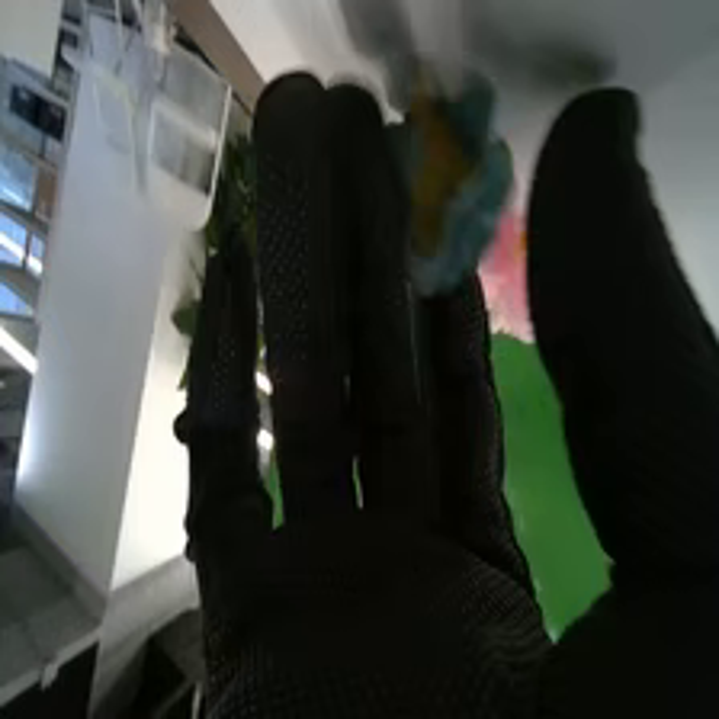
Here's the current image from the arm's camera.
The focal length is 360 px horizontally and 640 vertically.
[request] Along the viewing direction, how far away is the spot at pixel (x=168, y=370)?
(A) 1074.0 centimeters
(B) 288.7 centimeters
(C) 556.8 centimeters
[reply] B
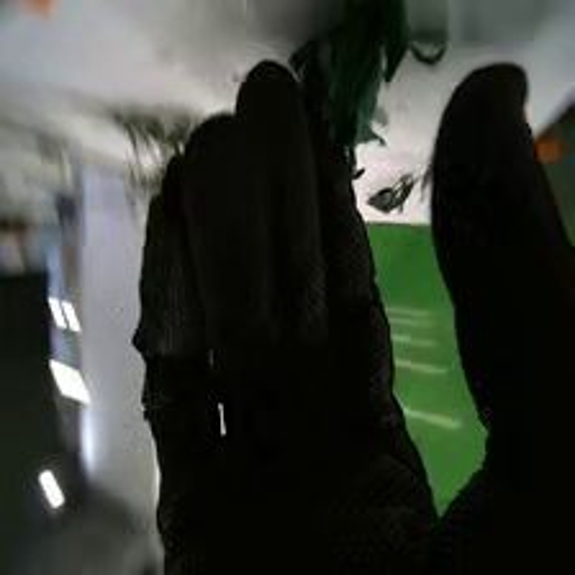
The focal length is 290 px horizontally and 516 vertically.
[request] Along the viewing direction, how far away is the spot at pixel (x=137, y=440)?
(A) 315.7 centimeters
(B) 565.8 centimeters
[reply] A
